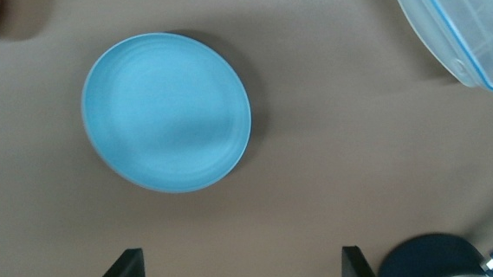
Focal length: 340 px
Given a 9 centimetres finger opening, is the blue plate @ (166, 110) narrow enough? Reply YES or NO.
NO
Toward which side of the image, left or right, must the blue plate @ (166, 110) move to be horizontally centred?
Right
